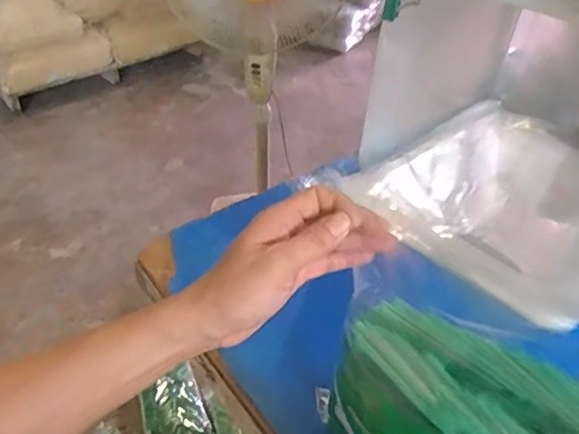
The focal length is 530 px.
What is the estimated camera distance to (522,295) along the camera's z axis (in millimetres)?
707

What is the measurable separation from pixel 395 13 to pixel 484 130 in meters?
0.337

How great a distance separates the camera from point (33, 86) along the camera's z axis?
1996mm

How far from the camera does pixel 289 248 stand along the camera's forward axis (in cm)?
35.2

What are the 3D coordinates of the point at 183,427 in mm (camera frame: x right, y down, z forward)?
(-243, 478, 1174)

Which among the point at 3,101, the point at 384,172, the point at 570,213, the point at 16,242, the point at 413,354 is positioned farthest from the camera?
the point at 3,101

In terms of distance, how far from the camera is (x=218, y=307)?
344 mm

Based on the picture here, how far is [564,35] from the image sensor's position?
2.643 ft

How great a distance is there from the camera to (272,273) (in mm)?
343

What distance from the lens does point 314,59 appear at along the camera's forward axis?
2.435 meters

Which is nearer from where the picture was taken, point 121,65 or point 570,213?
point 570,213

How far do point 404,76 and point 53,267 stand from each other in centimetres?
129.6

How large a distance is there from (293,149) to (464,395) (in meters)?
1.794

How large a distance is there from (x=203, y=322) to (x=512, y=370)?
0.714ft

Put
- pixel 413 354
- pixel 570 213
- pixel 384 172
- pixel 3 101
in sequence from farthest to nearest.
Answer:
pixel 3 101 → pixel 570 213 → pixel 384 172 → pixel 413 354

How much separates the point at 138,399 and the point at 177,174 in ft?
3.087

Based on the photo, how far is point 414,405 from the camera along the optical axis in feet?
1.198

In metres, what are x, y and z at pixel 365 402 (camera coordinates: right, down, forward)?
(0.054, 0.137, 0.400)

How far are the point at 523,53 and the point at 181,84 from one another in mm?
1667

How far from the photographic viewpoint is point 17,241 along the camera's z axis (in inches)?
64.63

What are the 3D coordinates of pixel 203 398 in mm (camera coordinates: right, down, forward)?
(-206, 432, 1237)

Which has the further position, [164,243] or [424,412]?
[164,243]

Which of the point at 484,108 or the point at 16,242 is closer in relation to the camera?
the point at 484,108
